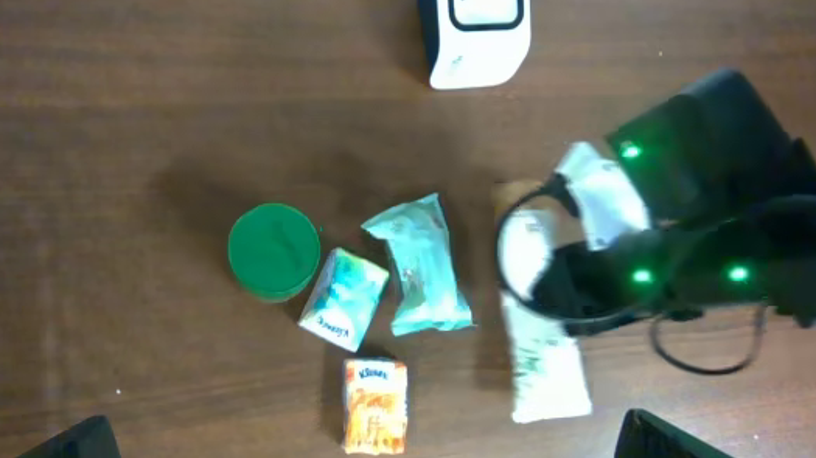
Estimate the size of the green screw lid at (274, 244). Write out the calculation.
Physical size ≈ 6.9 cm
Endpoints: (274, 204), (274, 300)
Apparent size = 300 − 204 = 96 px
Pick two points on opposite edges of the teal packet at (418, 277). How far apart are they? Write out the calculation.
Physical size ≈ 11.0 cm
Endpoints: (398, 205), (433, 327)
Apparent size = √((433 − 398)² + (327 − 205)²) = 127 px
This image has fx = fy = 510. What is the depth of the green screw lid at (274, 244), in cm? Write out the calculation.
Distance = focal length × physical size ÷ apparent size = 510 × 6.9 ÷ 96 = 36.7 cm
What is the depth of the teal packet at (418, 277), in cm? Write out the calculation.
Distance = focal length × physical size ÷ apparent size = 510 × 11.0 ÷ 127 = 44.2 cm
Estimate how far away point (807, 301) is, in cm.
21.1
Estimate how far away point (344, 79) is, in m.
0.483
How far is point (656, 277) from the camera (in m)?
0.295
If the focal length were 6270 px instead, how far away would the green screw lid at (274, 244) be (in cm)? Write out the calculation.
Distance = focal length × physical size ÷ apparent size = 6270 × 6.9 ÷ 96 = 450.7 cm
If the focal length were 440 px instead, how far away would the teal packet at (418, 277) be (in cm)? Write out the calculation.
Distance = focal length × physical size ÷ apparent size = 440 × 11.0 ÷ 127 = 38.1 cm
